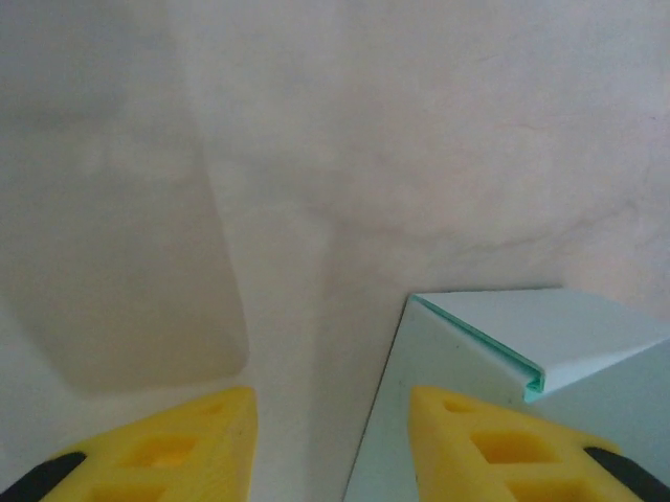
The photo places the paper box @ (x=471, y=346) at a depth of 9.8cm.
The camera depth at the surface at (x=264, y=131) is 7.6cm.
The range from the camera to the surface at (x=598, y=114) is 14.1cm.
